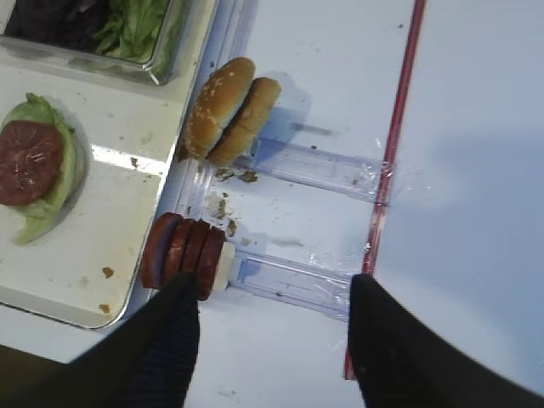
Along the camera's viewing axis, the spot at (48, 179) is 14.6 in out.
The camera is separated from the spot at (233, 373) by 14.0 in.
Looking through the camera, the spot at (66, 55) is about 15.4 in away.
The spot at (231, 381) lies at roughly 14.0 in from the camera.
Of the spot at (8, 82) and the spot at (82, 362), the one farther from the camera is the spot at (8, 82).
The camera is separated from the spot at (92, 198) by 15.4 in.
